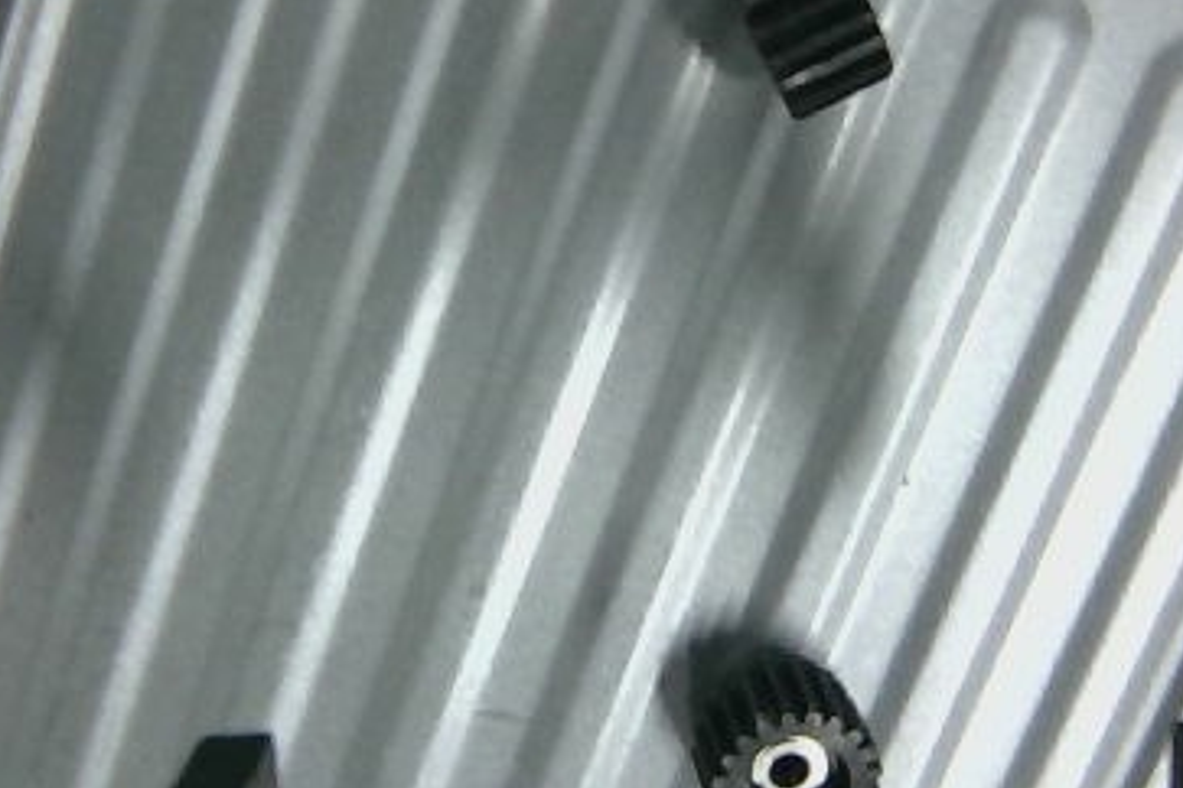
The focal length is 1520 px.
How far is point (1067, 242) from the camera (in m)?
0.179
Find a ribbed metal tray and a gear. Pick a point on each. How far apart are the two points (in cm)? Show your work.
Ribbed metal tray: at (294, 294), depth: about 17.6 cm
Gear: at (787, 757), depth: about 18.4 cm
Offset in the image plane: about 8.1 cm
Depth offset = 18.4 - 17.6 = 0.8 cm
Straight-line distance = sqrt(offset in the image plane^2 + depth offset^2) = sqrt(8.1^2 + 0.8^2) = 8.1 cm
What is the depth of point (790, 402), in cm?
18.2
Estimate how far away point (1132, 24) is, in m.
0.174
